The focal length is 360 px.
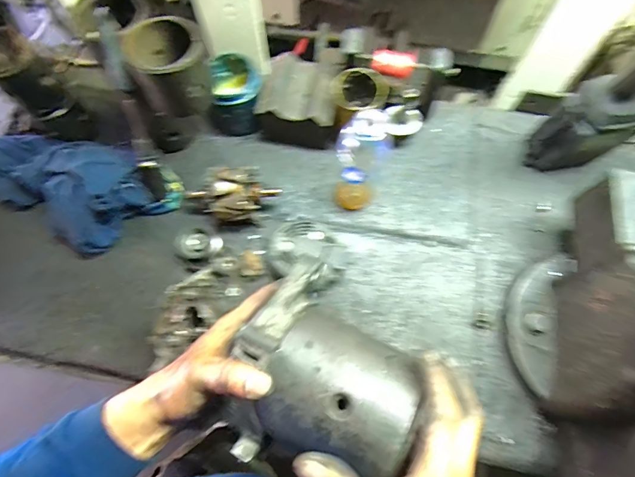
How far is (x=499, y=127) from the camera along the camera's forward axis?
65.4cm

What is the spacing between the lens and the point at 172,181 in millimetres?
616

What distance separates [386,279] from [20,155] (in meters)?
0.634

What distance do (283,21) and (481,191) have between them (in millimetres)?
777

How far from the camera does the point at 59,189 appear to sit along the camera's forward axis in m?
0.563

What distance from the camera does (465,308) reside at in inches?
21.39

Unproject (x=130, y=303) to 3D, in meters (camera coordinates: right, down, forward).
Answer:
(-0.295, 0.103, 0.578)

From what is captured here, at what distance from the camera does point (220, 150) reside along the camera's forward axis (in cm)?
63.1

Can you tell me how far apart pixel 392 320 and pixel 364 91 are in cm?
36.7

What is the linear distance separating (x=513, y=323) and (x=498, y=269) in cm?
9.5

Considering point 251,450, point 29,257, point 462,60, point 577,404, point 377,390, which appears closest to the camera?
point 377,390

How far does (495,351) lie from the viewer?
1.688ft

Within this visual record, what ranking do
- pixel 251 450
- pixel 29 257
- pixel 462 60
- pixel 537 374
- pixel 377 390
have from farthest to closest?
pixel 462 60 > pixel 29 257 > pixel 537 374 > pixel 251 450 > pixel 377 390

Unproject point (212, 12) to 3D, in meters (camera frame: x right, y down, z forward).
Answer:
(-0.208, -0.449, 0.727)

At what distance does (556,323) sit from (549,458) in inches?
6.85

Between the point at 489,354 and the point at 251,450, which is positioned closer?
the point at 251,450

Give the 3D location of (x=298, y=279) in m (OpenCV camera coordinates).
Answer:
(-0.017, 0.036, 0.318)

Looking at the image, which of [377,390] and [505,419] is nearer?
[377,390]

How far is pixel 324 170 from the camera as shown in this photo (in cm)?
63.5

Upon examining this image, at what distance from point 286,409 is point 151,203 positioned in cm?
45.9

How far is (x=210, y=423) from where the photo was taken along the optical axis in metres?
0.318

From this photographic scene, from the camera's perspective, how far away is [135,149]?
544 millimetres

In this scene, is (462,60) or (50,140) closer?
(50,140)
